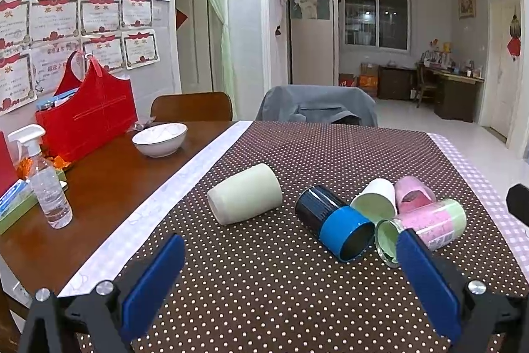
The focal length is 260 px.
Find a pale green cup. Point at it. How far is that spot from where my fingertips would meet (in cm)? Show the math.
Where the fingertips would meet: pixel (289, 227), depth ≈ 13.1 cm
Pale green cup: pixel (244, 194), depth ≈ 37.9 cm
Forward = object depth - fingertip depth = 37.9 - 13.1 = 24.8 cm
Right of the fingertips ≈ -6.7 cm
Down from the fingertips ≈ 1.6 cm
Straight-line distance = sqrt(forward^2 + right^2 + down^2) = sqrt(24.8^2 + (-6.7)^2 + 1.6^2) = 25.7 cm
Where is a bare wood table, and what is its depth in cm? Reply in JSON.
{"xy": [113, 181], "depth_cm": 51.9}
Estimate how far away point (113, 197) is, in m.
0.461
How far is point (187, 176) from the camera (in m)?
0.540
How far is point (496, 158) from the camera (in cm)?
214.8
